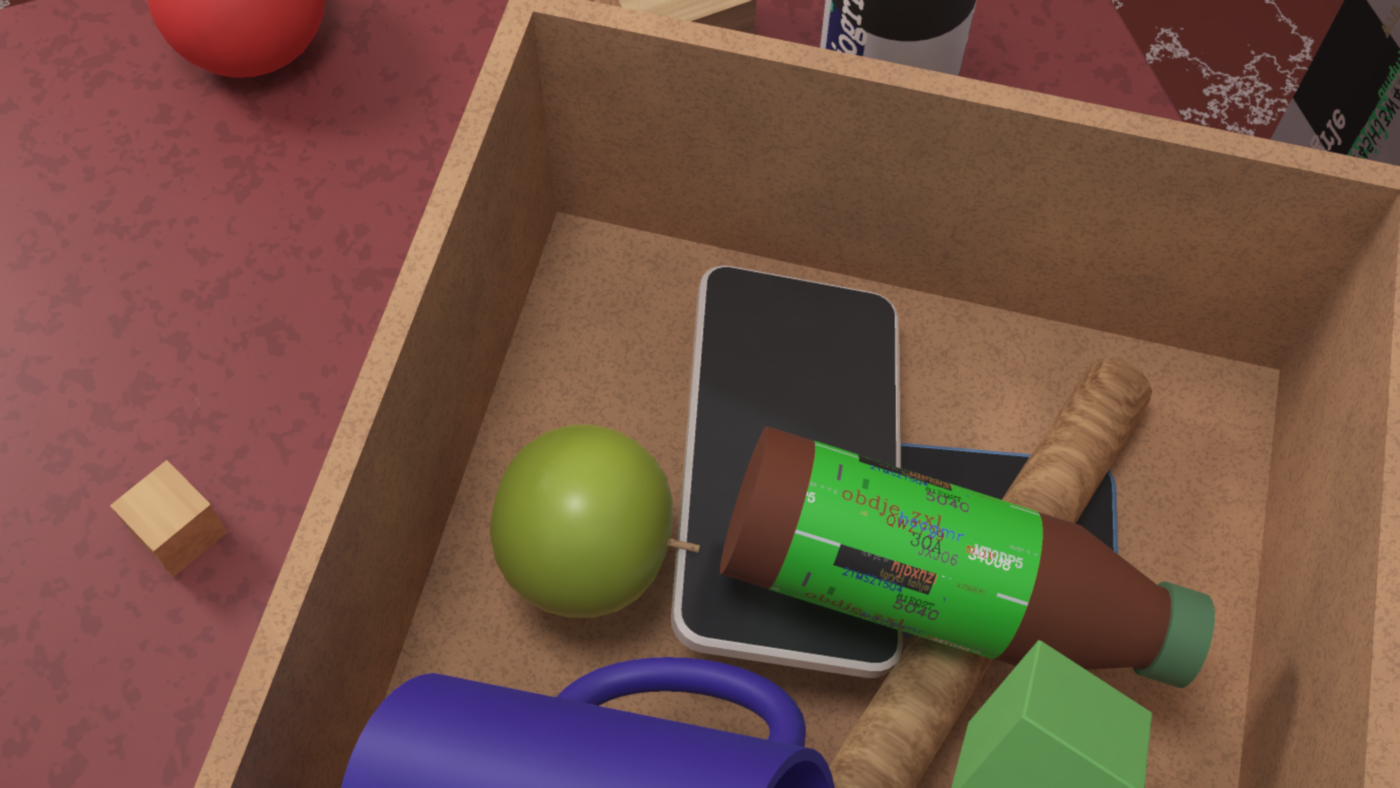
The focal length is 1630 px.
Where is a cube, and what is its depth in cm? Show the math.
Location: (169, 518)
Opposite edges: (140, 482), (200, 554)
Size in the image = sqrt((200 - 140)**2 + (554 - 482)**2) = 94 px
Physical size ~ 3.3 cm
Distance = focal length * physical size / size in the image = 1630 * 3.3 / 94 = 57.2 cm
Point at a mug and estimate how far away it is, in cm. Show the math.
Location: (583, 738)
Opposite edges: (368, 722), (804, 722)
Size in the image = 804 - 368 = 436 px
Physical size ~ 11.5 cm
Distance = focal length * physical size / size in the image = 1630 * 11.5 / 436 = 43.0 cm
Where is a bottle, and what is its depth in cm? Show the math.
Location: (953, 564)
Opposite edges: (951, 645), (996, 498)
Size in the image = sqrt((996 - 951)**2 + (645 - 498)**2) = 154 px
Physical size ~ 4.6 cm
Distance = focal length * physical size / size in the image = 1630 * 4.6 / 154 = 48.7 cm
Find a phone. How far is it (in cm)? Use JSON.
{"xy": [801, 388], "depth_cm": 56.8}
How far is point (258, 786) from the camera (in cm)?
43.9
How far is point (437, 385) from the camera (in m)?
0.525
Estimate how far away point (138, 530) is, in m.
0.553
